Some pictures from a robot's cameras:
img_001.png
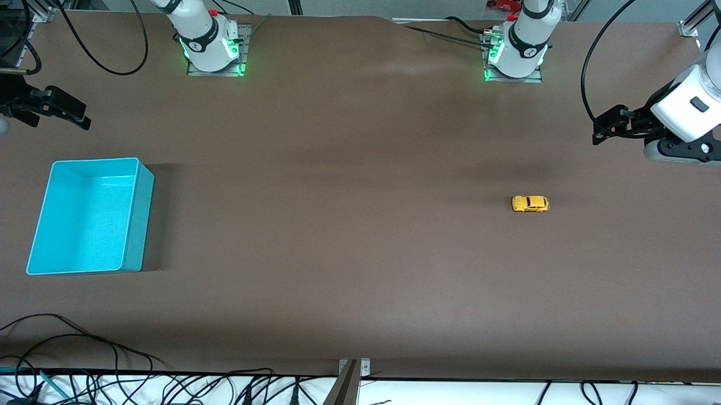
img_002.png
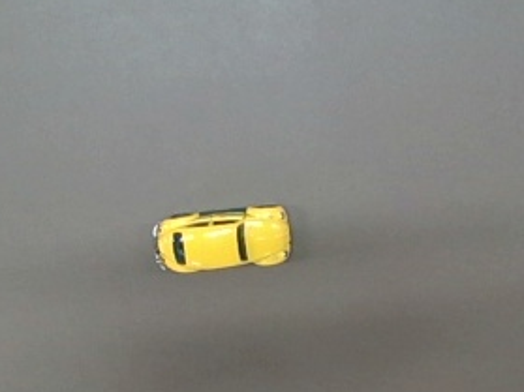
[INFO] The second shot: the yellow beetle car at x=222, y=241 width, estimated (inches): 1.7
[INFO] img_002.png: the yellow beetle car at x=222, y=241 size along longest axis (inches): 4.2
